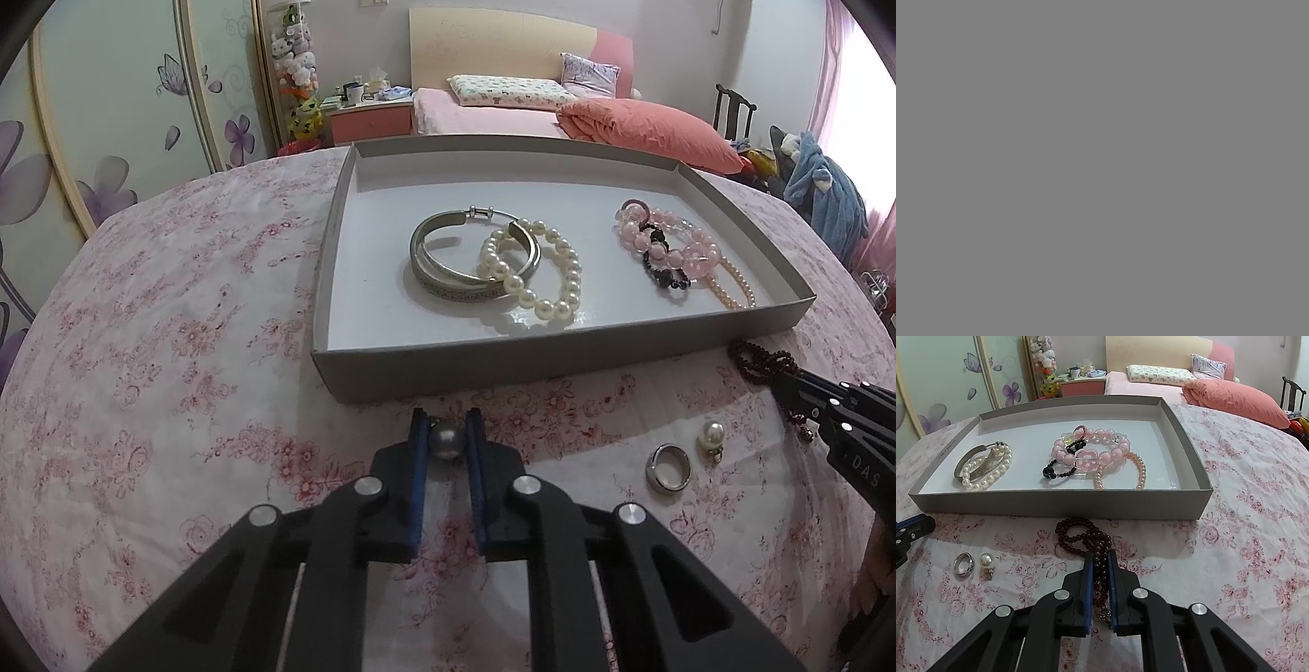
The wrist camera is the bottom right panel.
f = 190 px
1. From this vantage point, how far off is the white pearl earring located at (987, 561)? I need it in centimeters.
11.9
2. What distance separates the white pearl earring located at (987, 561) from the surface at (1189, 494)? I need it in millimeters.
153
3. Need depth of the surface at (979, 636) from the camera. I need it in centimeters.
4.5
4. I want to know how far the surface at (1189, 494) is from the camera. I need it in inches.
4.8
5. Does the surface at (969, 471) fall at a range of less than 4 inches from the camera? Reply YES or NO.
NO
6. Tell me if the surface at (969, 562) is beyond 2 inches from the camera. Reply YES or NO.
YES
